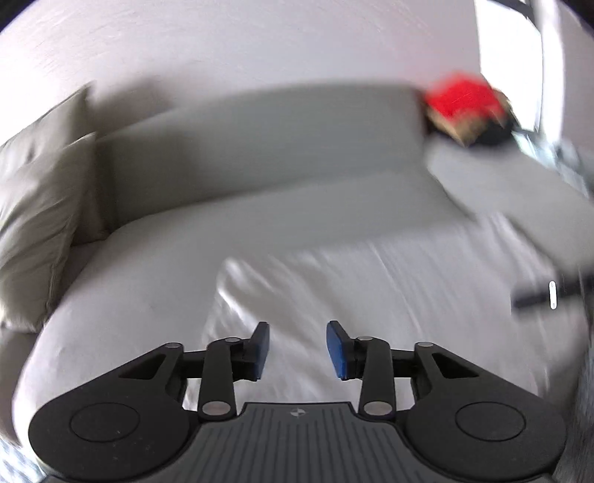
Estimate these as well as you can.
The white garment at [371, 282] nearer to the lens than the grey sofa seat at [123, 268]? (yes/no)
yes

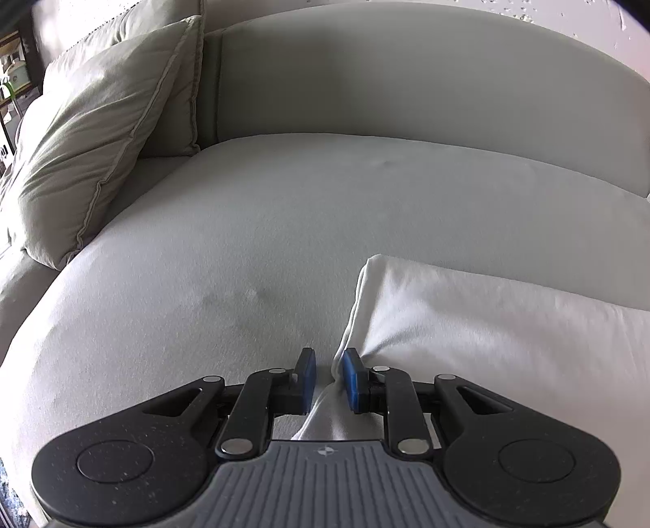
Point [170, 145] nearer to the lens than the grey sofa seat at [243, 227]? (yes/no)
no

